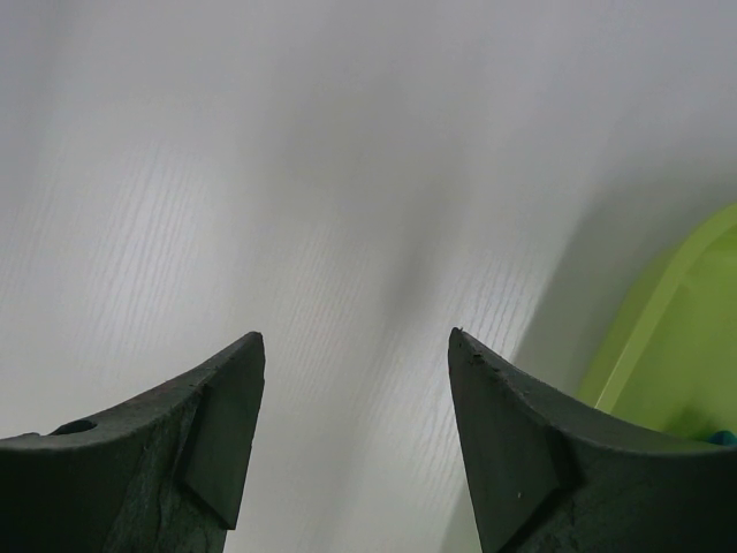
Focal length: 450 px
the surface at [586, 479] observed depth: 6 centimetres
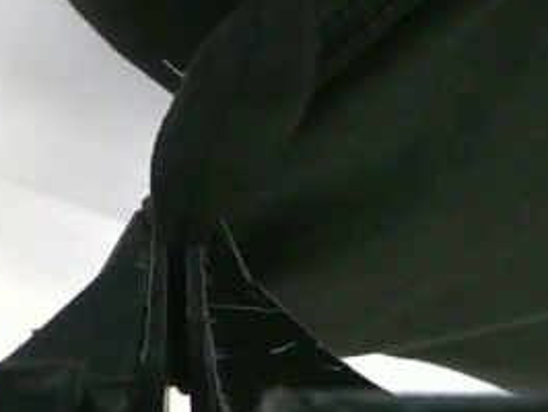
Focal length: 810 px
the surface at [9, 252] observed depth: 25 centimetres
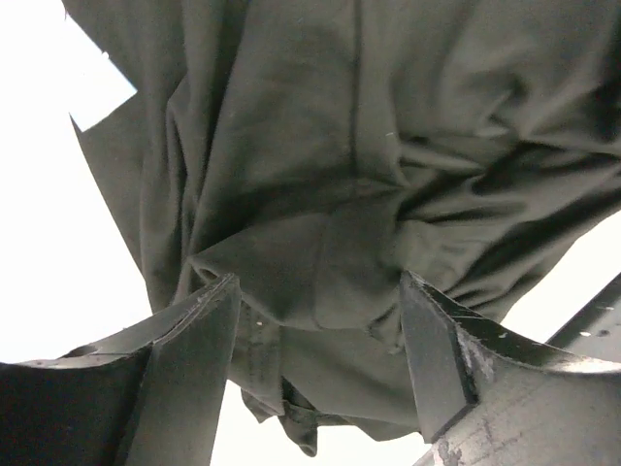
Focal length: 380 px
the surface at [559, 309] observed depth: 24 centimetres
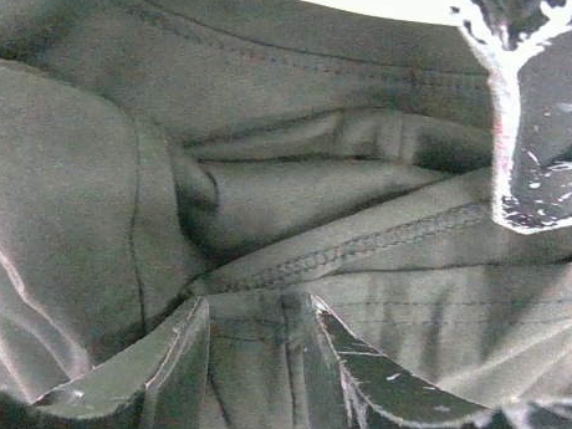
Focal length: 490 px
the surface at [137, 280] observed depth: 12 centimetres
